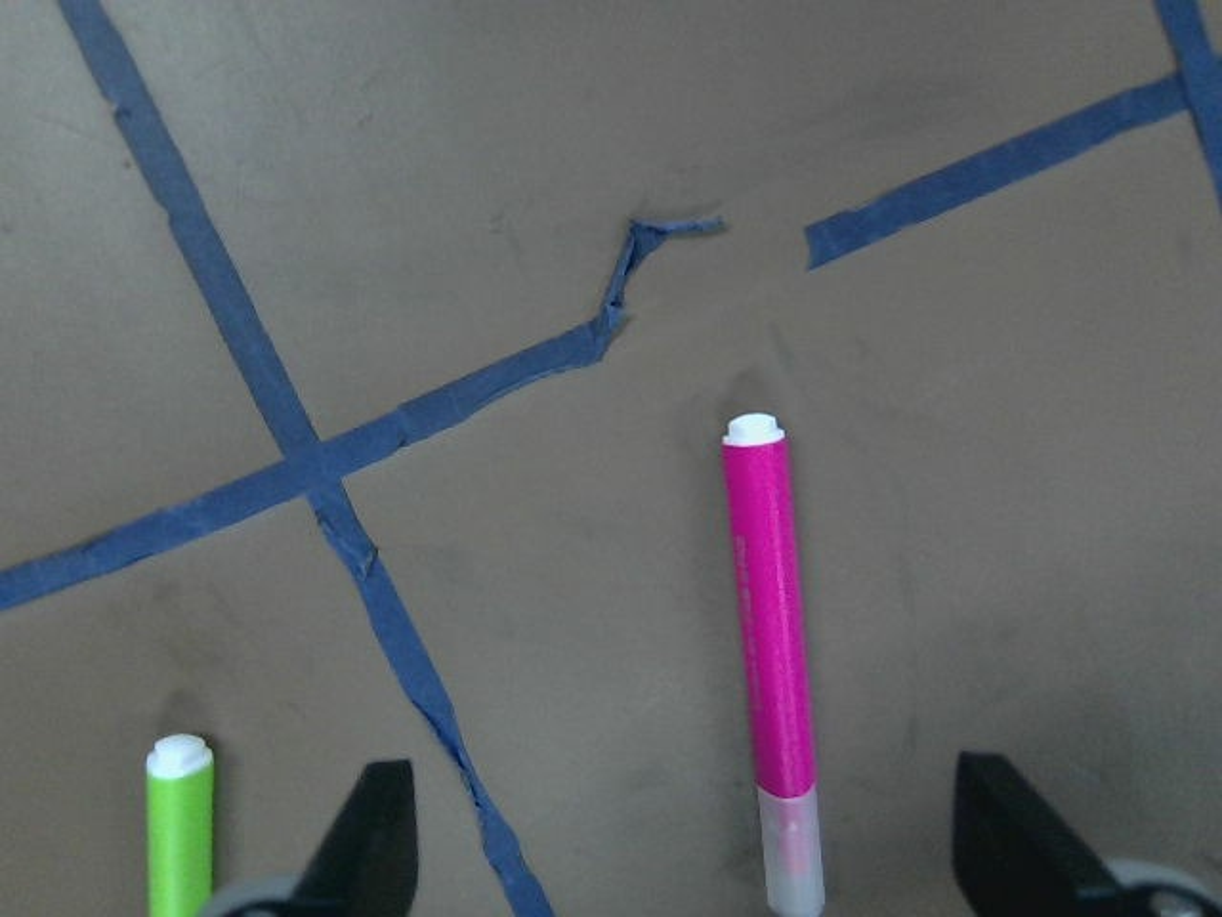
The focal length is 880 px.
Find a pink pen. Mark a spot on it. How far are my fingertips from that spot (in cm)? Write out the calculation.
Where the fingertips would meet: at (681, 784), depth ~ 16.0 cm
Pink pen: at (753, 447), depth ~ 21.5 cm
Ahead = object depth - fingertip depth = 21.5 - 16.0 = 5.5 cm
Right of the fingertips ~ 2.1 cm
Down from the fingertips ~ -6.1 cm
Straight-line distance = sqrt(ahead**2 + right**2 + down**2) = sqrt(5.5**2 + 2.1**2 + (-6.1)**2) = 8.5 cm
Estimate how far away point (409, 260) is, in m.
0.21
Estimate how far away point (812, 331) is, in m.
0.22
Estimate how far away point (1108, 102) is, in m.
0.21
